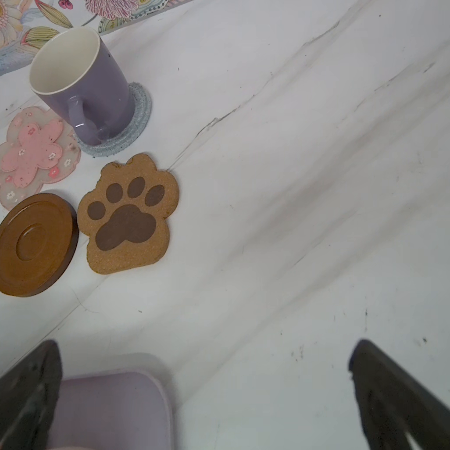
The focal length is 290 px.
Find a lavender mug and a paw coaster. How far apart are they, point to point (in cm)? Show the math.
Lavender mug: pixel (66, 58), depth ≈ 33.2 cm
Paw coaster: pixel (124, 211), depth ≈ 31.3 cm
Offset in the image plane ≈ 17.5 cm
Depth offset = 33.2 - 31.3 = 1.9 cm
Total distance = sqrt(offset in the image plane^2 + depth offset^2) = sqrt(17.5^2 + 1.9^2) = 17.6 cm
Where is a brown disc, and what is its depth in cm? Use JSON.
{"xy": [36, 237], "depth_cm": 33.0}
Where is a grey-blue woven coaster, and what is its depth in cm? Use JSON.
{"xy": [127, 136], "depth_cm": 35.4}
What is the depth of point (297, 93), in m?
0.32
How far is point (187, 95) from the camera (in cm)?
36.2
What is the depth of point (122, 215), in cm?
31.1
